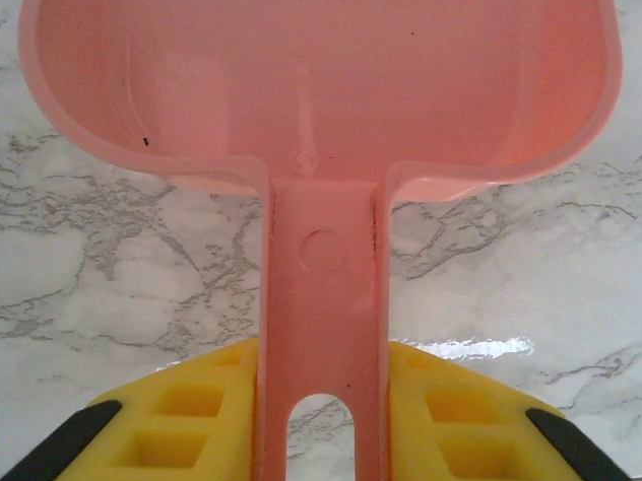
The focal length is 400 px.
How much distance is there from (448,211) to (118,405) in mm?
112

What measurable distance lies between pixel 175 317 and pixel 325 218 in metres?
0.073

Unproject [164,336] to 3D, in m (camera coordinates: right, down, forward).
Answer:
(-0.052, 0.032, 0.131)

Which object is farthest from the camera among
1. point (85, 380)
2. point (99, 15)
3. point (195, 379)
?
point (85, 380)

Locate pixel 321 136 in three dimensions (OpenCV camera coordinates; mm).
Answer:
(0, -31, 120)

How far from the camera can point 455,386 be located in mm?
73

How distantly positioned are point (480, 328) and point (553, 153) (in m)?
0.076

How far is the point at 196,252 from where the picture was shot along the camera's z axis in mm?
130

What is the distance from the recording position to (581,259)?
143mm

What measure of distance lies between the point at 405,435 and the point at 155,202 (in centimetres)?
10.2

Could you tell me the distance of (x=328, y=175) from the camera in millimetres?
119

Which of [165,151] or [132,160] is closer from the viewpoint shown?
[132,160]

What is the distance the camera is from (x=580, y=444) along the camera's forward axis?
0.057 m

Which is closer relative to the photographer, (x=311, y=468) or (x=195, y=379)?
(x=195, y=379)

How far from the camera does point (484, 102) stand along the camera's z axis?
12.2 cm

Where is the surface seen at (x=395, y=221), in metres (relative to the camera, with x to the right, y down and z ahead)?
(0.025, -0.006, 0.135)

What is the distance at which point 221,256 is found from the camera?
13.1 centimetres

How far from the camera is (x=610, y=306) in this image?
14.6 centimetres

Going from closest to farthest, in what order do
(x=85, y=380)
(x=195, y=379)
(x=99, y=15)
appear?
(x=195, y=379)
(x=99, y=15)
(x=85, y=380)

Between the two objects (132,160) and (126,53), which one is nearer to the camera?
(132,160)

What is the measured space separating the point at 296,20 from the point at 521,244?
0.107 m

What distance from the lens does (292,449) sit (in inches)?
5.48

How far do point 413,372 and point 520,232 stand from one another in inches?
3.44
